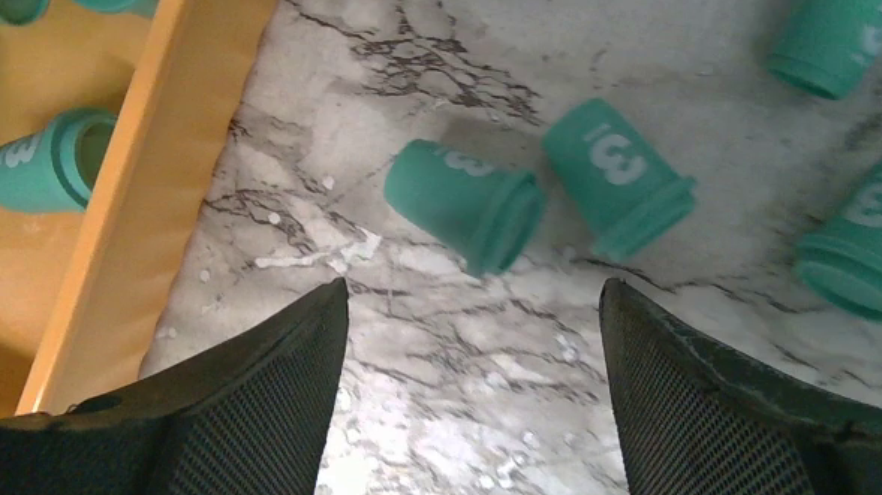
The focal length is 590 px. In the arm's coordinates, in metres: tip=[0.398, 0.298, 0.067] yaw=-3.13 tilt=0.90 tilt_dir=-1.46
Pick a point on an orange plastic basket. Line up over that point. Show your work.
Orange plastic basket: pixel (84, 277)
Going straight down, the gripper lands at: (485, 283)
Offset right in the picture ≈ -0.093 m
Offset up in the picture ≈ 0.006 m
Picture right, in the arm's axes = (cos(yaw), sin(yaw)) = (cos(-3.13), sin(-3.13)) = (-1.000, -0.012)
Picture up, in the arm's axes = (-sin(yaw), cos(yaw)) = (0.012, -1.000)
Move = offset right × picture right + offset up × picture up = -0.093 × (-1.000, -0.012) + 0.006 × (0.012, -1.000) = (0.093, -0.005) m
New position = tip + move = (0.398, 0.298) + (0.093, -0.005) = (0.491, 0.293) m
Distance to move = √(0.093² + (-0.005)²) = 0.093 m
Lined up to begin with (within 0.02 m)? 0.093 ≥ 0.02, so no
